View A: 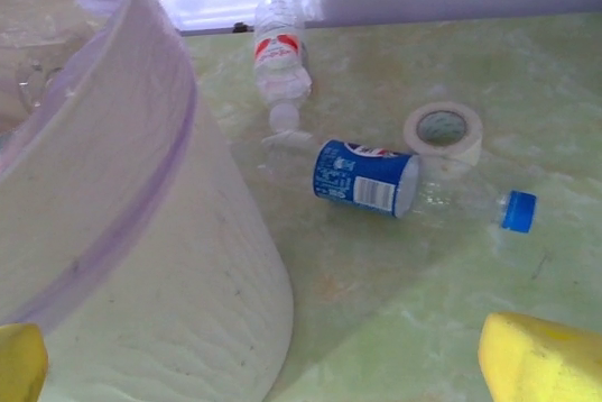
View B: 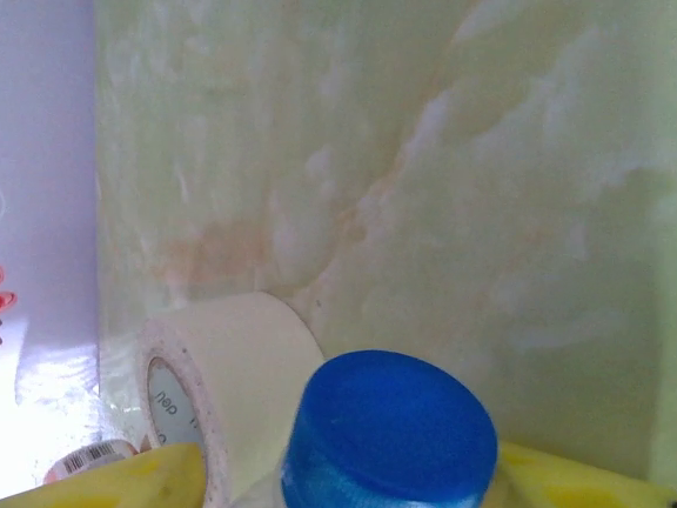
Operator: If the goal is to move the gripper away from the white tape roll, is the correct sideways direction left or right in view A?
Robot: left
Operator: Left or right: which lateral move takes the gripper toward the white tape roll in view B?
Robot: left
